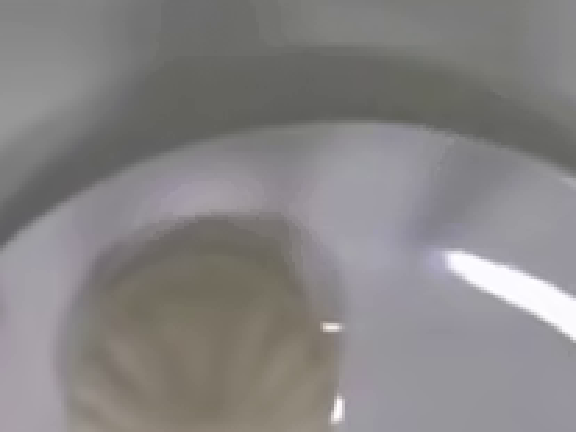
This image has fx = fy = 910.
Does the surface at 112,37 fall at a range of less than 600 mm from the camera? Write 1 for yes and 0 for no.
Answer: 1
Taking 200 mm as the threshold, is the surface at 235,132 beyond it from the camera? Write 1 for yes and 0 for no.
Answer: 1
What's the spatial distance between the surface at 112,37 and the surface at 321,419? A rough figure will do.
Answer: 135 mm
